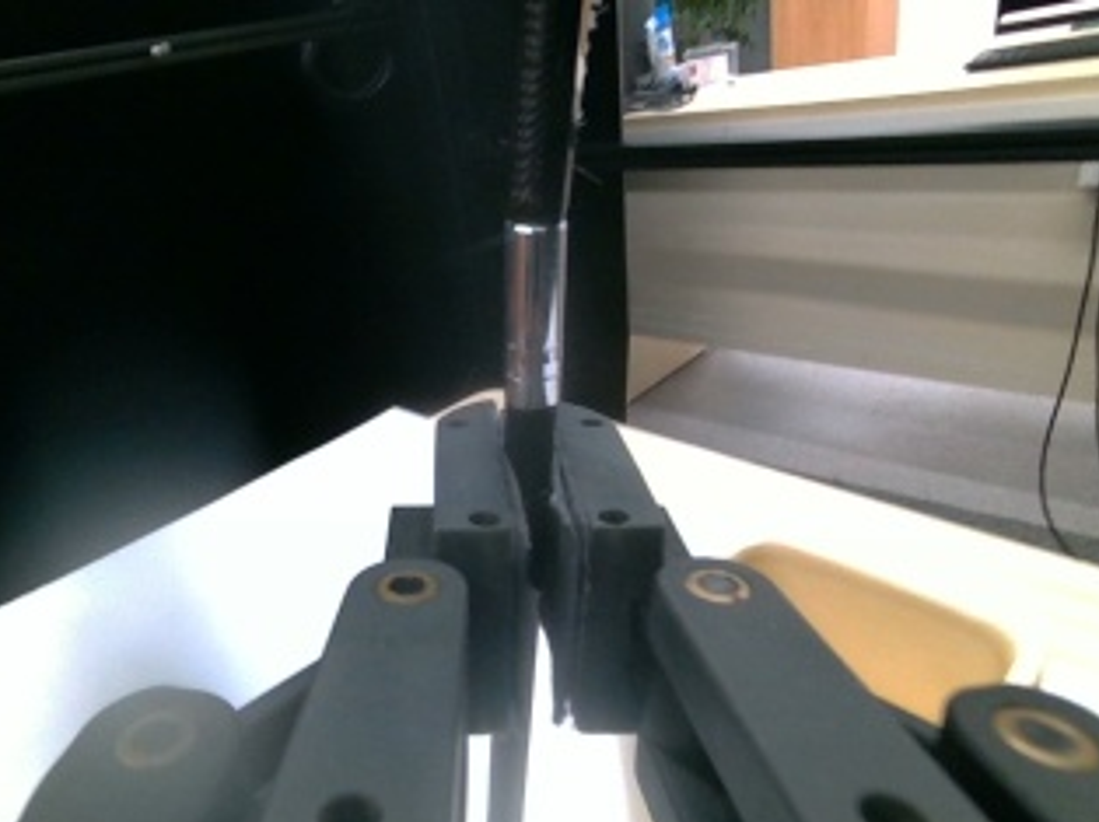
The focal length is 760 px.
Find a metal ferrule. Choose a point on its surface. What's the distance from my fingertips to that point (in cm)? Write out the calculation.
Where the fingertips would meet: at (513, 462), depth ≈ 11.2 cm
Metal ferrule: at (533, 239), depth ≈ 8.1 cm
Ahead = object depth - fingertip depth = 8.1 - 11.2 = -3.1 cm
Right of the fingertips ≈ 0.0 cm
Down from the fingertips ≈ -2.6 cm
Straight-line distance = sqrt(ahead^2 + right^2 + down^2) = sqrt((-3.1)^2 + 0.0^2 + (-2.6)^2) = 4.0 cm
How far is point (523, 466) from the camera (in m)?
0.092
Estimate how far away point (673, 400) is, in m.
1.904
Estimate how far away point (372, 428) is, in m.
0.608
